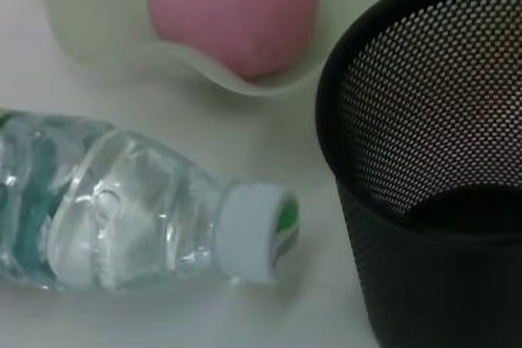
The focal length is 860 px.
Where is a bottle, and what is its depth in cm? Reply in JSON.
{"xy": [52, 216], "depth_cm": 27.4}
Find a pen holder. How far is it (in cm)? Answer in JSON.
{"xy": [497, 178], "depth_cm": 29.2}
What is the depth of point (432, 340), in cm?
24.1
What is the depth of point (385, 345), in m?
0.273
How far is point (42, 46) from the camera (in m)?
0.389
